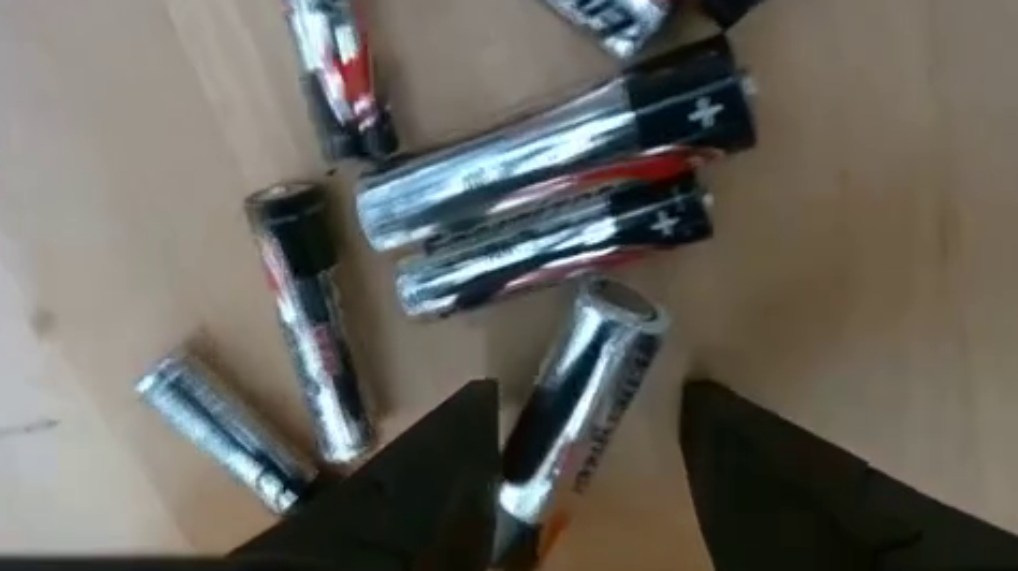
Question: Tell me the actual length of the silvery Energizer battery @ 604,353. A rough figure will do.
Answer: Around 5 cm.

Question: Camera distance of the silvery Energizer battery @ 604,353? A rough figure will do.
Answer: Around 9 cm.

